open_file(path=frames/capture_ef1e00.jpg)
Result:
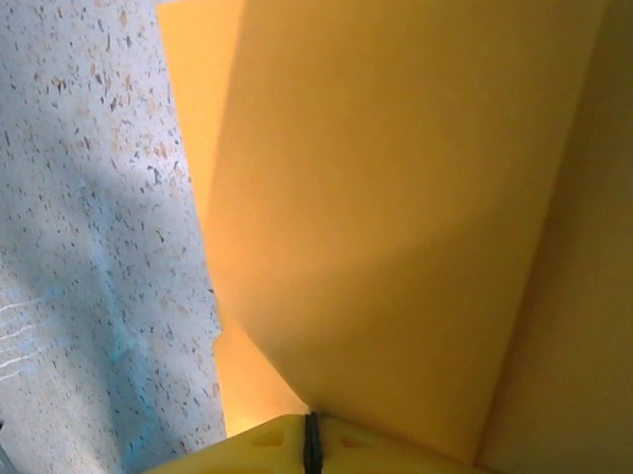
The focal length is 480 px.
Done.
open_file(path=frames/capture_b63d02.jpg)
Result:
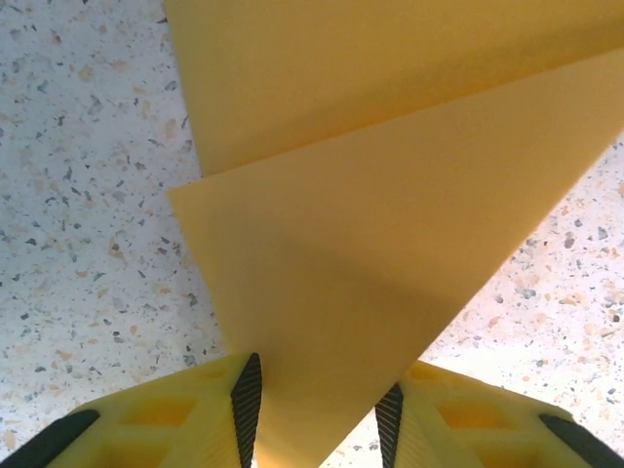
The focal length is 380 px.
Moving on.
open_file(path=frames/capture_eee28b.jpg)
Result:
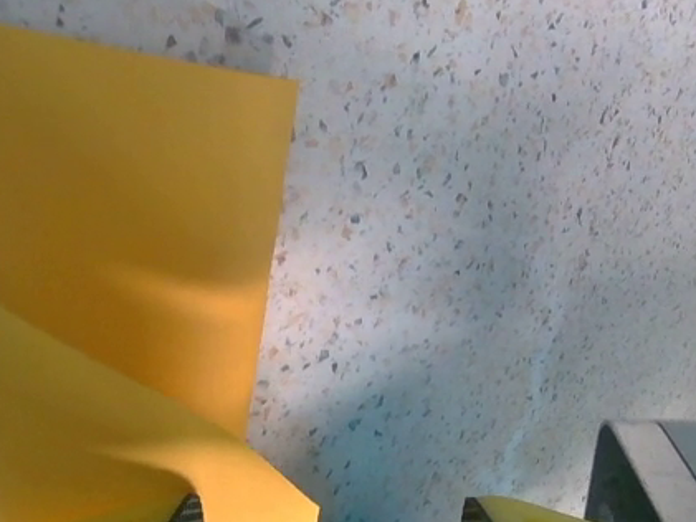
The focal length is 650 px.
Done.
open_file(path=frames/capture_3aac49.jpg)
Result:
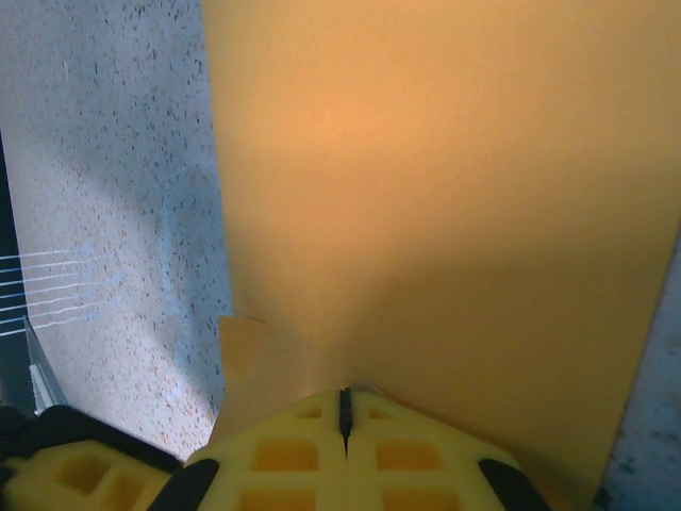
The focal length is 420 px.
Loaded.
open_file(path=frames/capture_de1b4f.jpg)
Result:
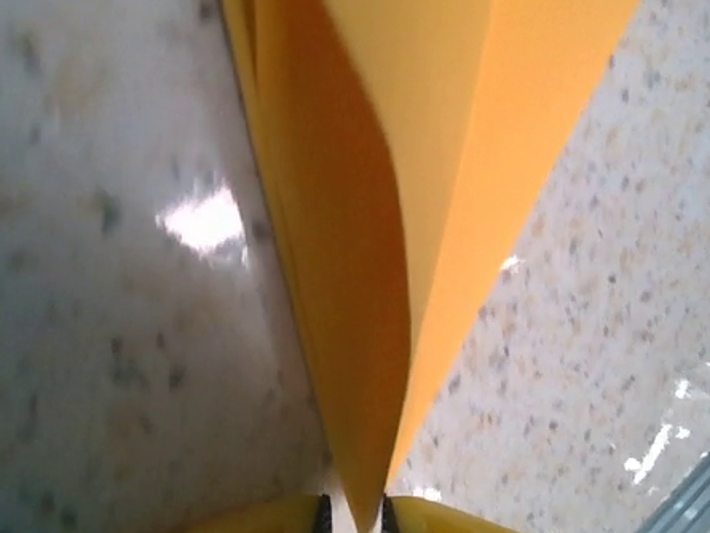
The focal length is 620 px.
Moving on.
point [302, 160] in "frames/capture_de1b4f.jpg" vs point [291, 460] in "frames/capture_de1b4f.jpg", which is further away point [291, 460] in "frames/capture_de1b4f.jpg"
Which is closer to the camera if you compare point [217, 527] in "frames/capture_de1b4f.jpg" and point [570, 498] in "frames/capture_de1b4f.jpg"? point [217, 527] in "frames/capture_de1b4f.jpg"
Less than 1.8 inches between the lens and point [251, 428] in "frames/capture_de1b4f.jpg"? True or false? false
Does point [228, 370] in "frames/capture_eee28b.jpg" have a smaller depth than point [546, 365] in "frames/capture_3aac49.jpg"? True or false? false
